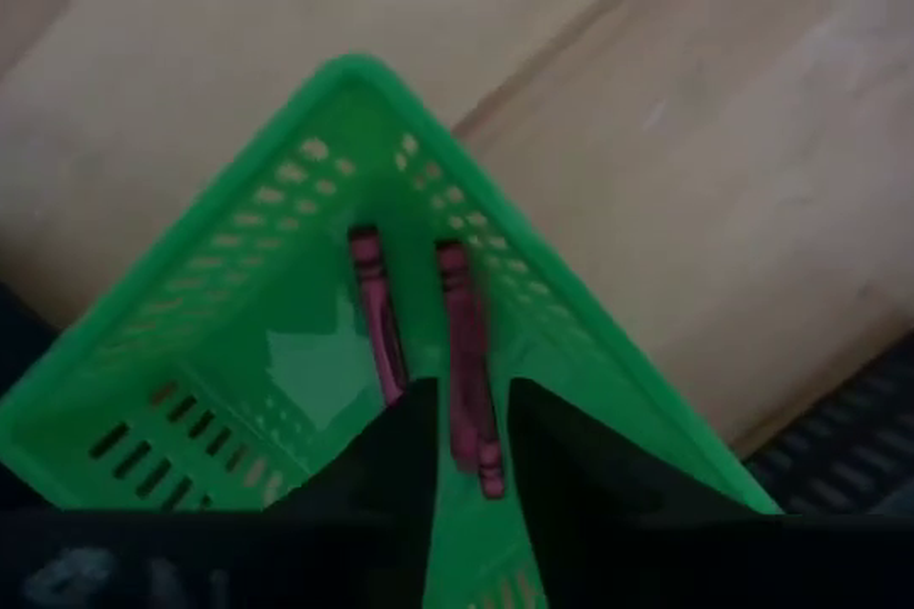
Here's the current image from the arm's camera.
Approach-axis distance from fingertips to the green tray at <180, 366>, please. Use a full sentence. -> In the gripper's forward direction, the gap from the tips to the green tray at <180, 366> measures 0.051 m.
